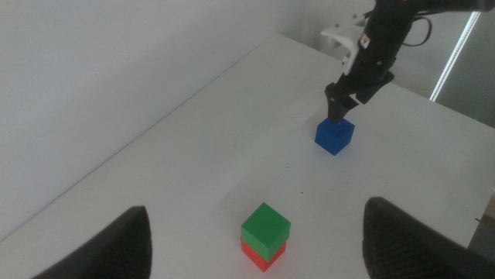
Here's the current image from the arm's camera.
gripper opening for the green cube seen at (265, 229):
6.1 centimetres
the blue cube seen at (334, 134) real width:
6.6 centimetres
